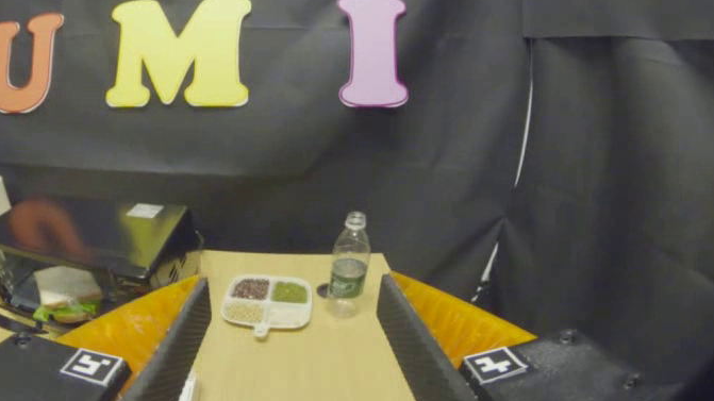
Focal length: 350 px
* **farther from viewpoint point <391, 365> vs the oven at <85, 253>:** Point <391, 365>
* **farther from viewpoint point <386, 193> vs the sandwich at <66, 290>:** Point <386, 193>
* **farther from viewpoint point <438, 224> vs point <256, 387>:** Point <438, 224>
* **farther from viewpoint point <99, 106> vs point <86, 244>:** Point <99, 106>
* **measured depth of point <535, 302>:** 80.9 centimeters
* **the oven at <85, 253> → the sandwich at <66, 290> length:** 13.3 centimeters
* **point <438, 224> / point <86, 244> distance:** 79.4 centimeters
